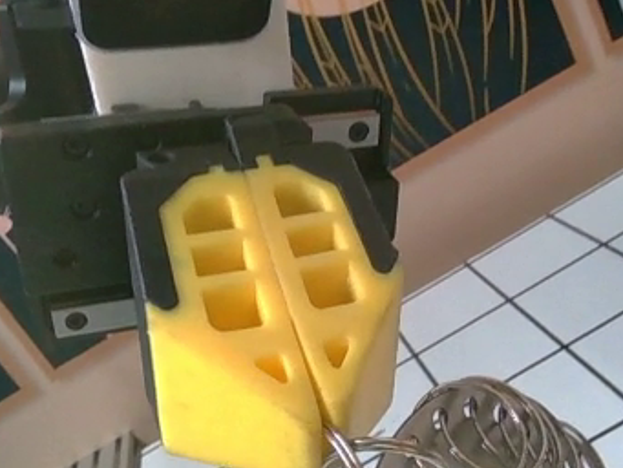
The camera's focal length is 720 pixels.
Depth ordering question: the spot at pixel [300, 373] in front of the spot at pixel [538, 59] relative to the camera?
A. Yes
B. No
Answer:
A
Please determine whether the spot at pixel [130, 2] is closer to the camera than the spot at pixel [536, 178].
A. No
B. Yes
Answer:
B
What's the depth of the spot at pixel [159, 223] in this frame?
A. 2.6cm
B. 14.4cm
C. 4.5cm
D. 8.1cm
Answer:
B
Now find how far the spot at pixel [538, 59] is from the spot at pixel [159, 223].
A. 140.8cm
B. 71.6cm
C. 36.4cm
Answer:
B
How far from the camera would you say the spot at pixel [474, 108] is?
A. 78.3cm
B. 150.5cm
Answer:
A
